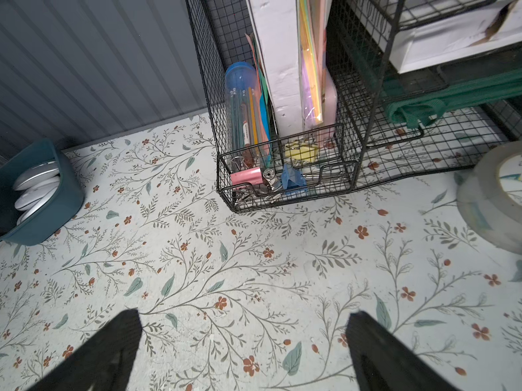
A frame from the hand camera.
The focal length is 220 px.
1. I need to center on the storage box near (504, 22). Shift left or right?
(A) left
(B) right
(B) right
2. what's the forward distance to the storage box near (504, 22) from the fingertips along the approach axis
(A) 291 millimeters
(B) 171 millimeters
(B) 171 millimeters
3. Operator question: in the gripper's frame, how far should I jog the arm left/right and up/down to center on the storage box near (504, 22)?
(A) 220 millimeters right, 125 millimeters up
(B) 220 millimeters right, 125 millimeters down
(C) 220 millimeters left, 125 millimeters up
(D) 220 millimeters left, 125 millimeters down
(A) 220 millimeters right, 125 millimeters up
